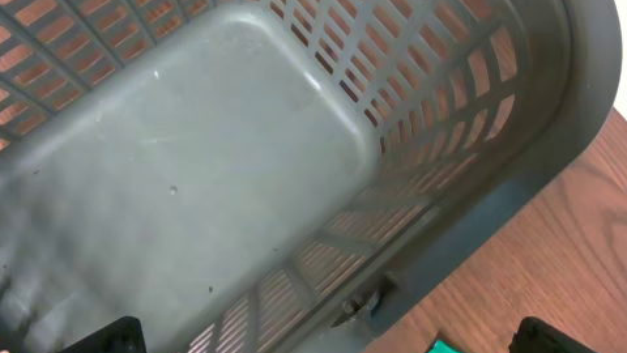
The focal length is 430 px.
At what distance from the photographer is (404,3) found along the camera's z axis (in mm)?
304

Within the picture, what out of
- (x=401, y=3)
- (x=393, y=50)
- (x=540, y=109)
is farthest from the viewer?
(x=393, y=50)

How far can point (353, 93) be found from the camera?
424 mm

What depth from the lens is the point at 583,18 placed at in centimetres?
20.0

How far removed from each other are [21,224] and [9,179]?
0.043m

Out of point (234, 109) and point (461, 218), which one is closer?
point (461, 218)

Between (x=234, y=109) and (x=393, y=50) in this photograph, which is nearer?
(x=393, y=50)

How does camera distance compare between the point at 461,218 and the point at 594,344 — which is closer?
the point at 461,218

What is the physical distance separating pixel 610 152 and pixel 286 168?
36.6cm

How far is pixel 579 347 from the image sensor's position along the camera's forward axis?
0.242ft

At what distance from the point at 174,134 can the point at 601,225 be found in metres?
0.461

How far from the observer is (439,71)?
315 mm

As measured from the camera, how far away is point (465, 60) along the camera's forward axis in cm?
28.7

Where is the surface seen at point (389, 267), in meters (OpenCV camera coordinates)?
(0.029, 0.034, 0.157)

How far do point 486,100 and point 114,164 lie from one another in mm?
331

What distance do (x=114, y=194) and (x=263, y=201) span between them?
0.139 meters

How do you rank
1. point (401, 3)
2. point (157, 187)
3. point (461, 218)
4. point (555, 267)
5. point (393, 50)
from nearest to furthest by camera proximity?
point (461, 218) → point (401, 3) → point (393, 50) → point (157, 187) → point (555, 267)

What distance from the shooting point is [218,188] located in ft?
1.351

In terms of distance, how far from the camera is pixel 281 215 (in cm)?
41.4

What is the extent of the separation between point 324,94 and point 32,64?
0.252 metres

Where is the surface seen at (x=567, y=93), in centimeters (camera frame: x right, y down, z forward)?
(11.2, -3.7, 18.4)

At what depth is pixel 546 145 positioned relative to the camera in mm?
173

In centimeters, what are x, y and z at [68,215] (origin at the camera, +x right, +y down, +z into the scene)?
(-22.6, 3.6, 39.5)
